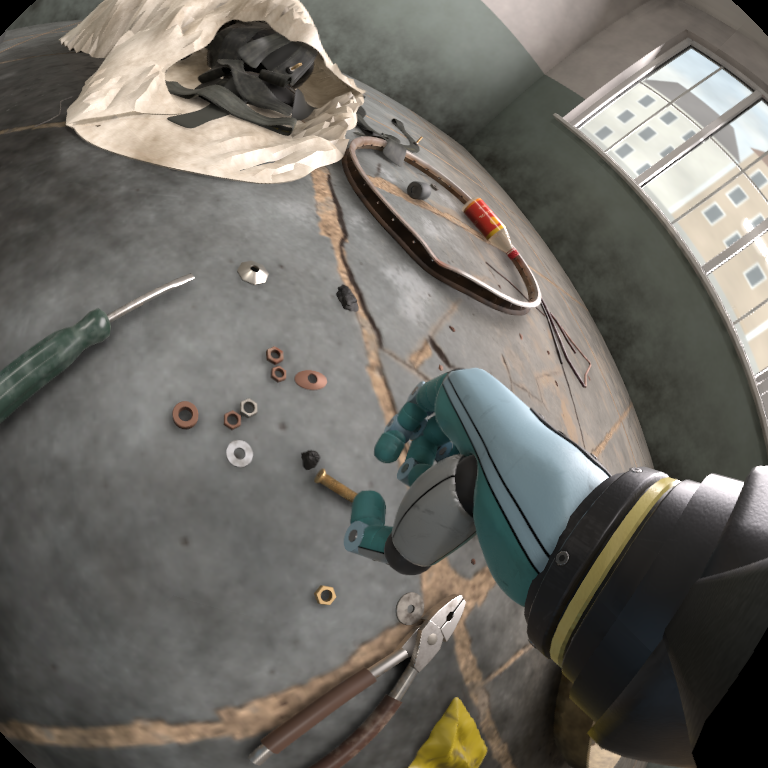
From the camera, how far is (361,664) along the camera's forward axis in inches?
5.86

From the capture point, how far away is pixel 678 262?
1041mm

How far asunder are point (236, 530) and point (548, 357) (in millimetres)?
634

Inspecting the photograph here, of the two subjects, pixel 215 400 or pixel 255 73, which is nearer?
pixel 215 400

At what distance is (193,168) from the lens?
243mm

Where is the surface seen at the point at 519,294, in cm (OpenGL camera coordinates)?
(31.7, 20.9, -66.3)

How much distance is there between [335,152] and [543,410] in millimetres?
540

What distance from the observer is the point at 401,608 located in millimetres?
185

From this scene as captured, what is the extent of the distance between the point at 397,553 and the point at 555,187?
2.242 metres

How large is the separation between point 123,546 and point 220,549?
0.058 metres

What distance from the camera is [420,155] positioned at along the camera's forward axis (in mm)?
826

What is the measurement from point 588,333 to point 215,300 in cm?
137.0

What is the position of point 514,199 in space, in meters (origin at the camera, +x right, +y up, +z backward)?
(0.903, 1.277, -1.771)

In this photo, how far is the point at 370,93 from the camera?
1160 millimetres

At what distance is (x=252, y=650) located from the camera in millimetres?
121

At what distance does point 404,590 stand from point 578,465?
18.5 centimetres

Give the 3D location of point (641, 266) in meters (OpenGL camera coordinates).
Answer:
(1.414, 0.645, -1.218)

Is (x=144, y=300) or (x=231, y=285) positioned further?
(x=231, y=285)

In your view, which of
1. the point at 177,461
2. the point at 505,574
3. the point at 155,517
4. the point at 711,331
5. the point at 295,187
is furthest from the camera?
the point at 711,331

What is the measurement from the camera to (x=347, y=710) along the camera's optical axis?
12.4 cm

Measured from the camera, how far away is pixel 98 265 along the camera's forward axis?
152 mm

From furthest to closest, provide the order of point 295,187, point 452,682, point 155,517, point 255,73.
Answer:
point 255,73 → point 295,187 → point 452,682 → point 155,517

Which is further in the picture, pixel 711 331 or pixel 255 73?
pixel 711 331
